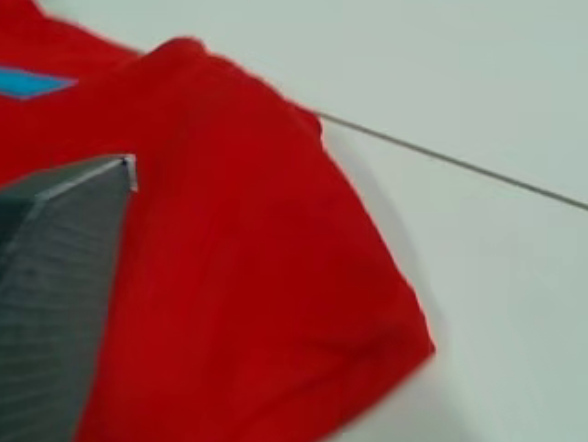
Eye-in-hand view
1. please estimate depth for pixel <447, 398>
roughly 16.6 centimeters
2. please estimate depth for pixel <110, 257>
roughly 9.7 centimeters
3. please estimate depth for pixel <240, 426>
roughly 15.1 centimeters
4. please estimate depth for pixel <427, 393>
roughly 16.8 centimeters
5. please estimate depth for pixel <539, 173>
roughly 22.4 centimeters
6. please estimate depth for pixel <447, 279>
roughly 19.4 centimeters
